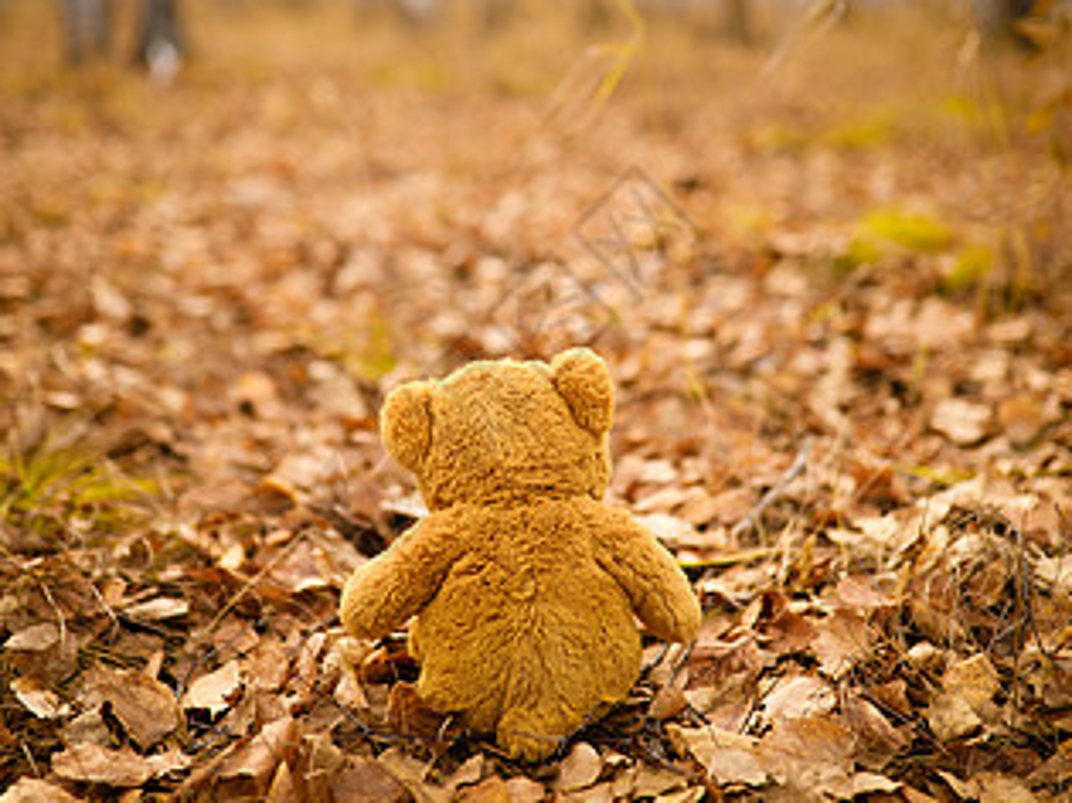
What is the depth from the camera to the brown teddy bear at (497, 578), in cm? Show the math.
Opposite edges: (523, 359), (525, 760)
Real size parallel to the image plane: about 24.7 cm
Apparent size = sqrt((525 - 523)^2 + (760 - 359)^2) = 401 px
Focal length: about 1100 px
Depth = focal length * real size / apparent size = 1100 * 24.7 / 401 = 67.8 cm
